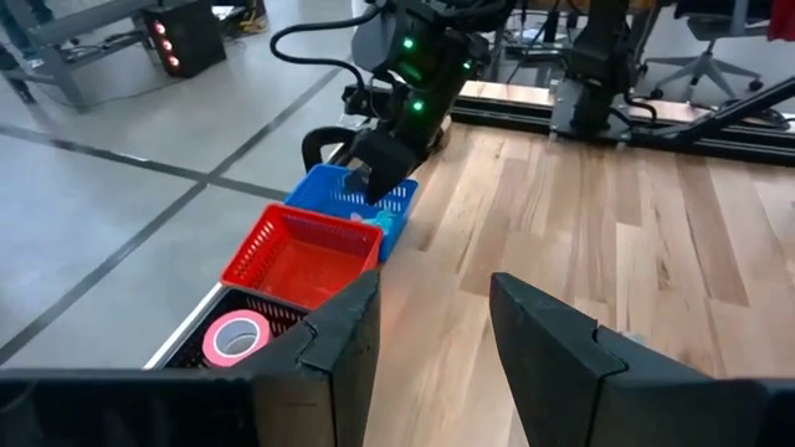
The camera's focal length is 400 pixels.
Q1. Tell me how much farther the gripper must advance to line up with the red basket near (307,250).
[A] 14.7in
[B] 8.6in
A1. [A] 14.7in

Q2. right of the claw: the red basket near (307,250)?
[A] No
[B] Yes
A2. [A] No

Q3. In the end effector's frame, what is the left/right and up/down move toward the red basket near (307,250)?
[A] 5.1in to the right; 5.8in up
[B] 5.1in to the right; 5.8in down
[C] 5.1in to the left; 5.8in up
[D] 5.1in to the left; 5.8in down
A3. [D] 5.1in to the left; 5.8in down

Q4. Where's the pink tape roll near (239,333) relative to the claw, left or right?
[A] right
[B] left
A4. [B] left

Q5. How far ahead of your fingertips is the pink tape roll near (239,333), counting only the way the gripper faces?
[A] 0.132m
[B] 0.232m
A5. [B] 0.232m

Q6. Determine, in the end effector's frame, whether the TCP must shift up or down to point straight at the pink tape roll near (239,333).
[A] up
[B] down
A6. [B] down

